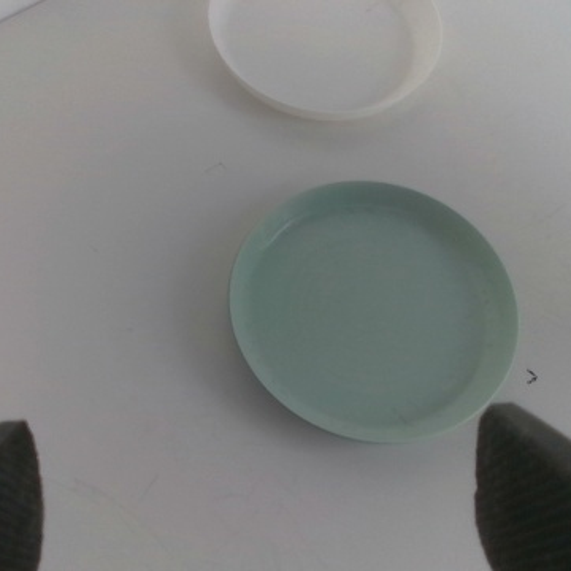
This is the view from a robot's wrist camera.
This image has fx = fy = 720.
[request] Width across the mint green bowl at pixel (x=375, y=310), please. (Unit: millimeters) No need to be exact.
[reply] 184 millimeters
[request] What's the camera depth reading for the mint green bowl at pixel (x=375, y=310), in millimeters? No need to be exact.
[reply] 487 millimeters
